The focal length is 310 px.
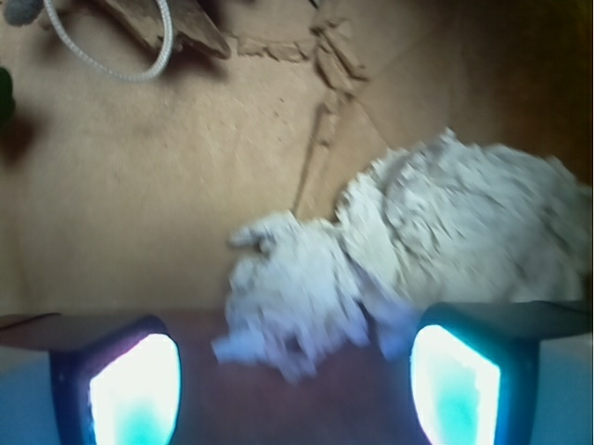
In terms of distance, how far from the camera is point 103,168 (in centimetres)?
9.0

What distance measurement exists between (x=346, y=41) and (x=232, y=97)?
0.044m

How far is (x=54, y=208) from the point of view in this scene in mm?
87

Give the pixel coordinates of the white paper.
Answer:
(292, 293)

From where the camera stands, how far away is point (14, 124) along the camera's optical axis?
8.3cm

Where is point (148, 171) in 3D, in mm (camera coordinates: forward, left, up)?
(94, 41, 17)

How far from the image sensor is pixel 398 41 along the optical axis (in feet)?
0.350

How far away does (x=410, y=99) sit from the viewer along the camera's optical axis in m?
0.109

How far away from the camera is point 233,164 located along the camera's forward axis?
0.099 m

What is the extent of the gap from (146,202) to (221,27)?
2.40 inches

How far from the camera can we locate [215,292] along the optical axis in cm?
10.0

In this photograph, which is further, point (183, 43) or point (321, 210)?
point (321, 210)

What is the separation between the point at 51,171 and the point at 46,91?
24mm

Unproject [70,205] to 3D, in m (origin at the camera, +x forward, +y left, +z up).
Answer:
(0.088, 0.063, 0.006)

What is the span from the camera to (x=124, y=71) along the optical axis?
0.293ft

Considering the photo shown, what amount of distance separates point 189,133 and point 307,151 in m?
0.039
